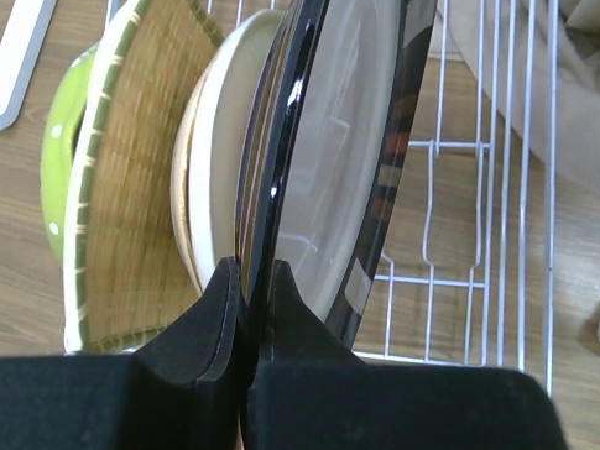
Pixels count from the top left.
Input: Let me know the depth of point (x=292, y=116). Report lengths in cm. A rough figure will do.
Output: roughly 10 centimeters
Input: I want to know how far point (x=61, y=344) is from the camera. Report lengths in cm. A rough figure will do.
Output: roughly 45 centimeters
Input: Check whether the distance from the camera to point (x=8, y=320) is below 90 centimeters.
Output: yes
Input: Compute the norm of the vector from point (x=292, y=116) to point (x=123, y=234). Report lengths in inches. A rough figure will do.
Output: roughly 7 inches
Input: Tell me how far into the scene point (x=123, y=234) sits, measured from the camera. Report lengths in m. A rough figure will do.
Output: roughly 0.25 meters
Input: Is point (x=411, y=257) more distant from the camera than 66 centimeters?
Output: no
